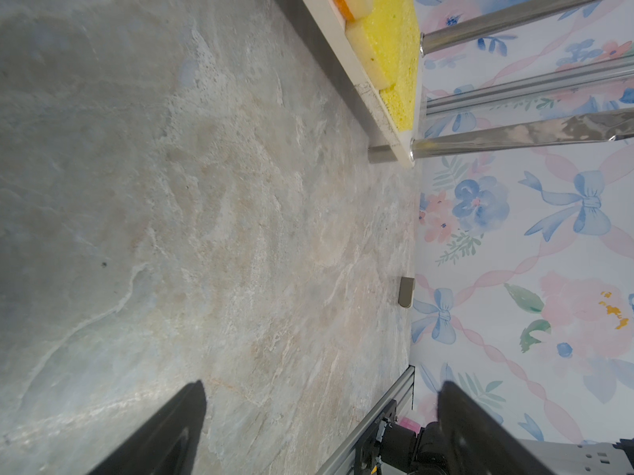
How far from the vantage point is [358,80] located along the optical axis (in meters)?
0.249

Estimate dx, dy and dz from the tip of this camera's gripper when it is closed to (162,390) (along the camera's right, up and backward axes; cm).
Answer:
(-9.5, -3.5, -7.0)

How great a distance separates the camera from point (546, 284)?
0.629 meters

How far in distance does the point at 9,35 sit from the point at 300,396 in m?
0.314

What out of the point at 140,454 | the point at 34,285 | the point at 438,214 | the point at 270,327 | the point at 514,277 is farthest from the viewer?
the point at 438,214

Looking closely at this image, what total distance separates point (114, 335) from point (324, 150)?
0.820ft

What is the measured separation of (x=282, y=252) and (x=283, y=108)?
12.4 cm

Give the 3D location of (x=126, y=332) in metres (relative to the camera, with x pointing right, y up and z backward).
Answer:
(-0.104, -0.048, -0.145)

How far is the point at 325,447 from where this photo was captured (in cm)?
33.5

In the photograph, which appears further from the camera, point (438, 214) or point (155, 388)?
point (438, 214)

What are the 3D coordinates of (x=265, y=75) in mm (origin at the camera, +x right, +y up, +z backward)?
(-43, 127, -227)

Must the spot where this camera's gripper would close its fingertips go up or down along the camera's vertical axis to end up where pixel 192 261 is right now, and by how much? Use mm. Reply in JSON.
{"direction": "up", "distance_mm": 38}

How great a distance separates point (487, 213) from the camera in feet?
2.357

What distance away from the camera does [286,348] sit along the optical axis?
26.2cm

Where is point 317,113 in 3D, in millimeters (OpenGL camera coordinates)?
(1, 127, -296)

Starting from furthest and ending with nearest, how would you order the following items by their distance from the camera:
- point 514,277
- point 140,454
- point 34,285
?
point 514,277
point 34,285
point 140,454

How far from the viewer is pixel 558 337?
0.603 metres

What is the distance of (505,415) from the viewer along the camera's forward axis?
63.8 centimetres

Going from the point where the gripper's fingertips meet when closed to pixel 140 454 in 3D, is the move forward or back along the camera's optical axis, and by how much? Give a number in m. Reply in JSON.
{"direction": "back", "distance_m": 0.031}

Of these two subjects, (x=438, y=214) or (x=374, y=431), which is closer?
(x=374, y=431)

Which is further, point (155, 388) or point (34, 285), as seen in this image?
point (155, 388)

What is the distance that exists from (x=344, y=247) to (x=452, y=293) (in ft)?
1.717

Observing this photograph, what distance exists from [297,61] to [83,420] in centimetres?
29.4

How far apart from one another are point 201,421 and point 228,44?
0.218m

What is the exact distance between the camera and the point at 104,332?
137 mm

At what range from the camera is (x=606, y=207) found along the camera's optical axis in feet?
1.946

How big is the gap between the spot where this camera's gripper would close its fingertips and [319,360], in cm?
23.9
